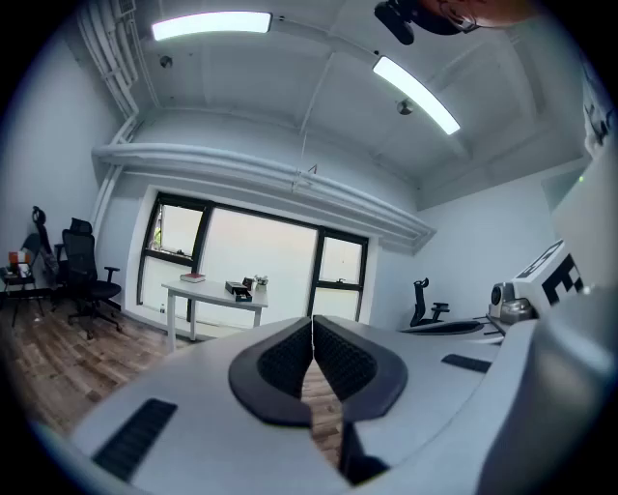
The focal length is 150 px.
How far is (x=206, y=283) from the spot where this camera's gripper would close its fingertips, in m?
1.646

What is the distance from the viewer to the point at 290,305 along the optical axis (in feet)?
6.799

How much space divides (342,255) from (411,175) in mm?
2336

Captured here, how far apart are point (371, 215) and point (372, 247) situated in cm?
61.9

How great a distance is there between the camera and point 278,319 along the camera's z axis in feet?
6.559

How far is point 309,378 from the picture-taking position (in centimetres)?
113.4

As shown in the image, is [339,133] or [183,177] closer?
[183,177]

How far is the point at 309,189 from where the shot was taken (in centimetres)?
165.8

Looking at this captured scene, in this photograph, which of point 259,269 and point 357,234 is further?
point 357,234

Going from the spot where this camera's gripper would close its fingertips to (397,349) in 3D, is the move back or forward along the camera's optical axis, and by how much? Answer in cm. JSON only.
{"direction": "back", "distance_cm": 5.6}

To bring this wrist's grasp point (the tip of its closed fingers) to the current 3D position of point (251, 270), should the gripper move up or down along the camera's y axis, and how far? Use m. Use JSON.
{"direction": "down", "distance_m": 0.281}

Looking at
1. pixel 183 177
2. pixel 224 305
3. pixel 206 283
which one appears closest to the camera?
pixel 224 305

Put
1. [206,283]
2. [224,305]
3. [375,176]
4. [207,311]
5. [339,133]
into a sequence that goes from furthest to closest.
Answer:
1. [375,176]
2. [339,133]
3. [207,311]
4. [206,283]
5. [224,305]

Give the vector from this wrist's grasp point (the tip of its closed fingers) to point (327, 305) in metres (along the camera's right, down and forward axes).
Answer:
(0.278, 0.909, 2.135)

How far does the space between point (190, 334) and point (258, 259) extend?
1.295 m

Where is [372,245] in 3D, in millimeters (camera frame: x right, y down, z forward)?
(1073, -24, 2402)

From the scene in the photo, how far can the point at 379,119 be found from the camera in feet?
5.309

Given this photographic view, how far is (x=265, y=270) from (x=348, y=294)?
143.0 centimetres

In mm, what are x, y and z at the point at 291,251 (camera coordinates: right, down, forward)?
(-284, 80, 2158)

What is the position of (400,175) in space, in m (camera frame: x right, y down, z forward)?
(1.812, -1.431, 2.491)

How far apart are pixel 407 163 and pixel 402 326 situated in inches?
123.94

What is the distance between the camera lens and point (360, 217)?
86.63 inches

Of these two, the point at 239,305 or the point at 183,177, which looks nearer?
the point at 239,305

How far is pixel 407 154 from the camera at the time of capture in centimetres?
209.8

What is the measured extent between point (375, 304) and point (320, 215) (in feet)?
5.386

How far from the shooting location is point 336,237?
232.9cm

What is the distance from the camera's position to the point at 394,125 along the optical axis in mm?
1641
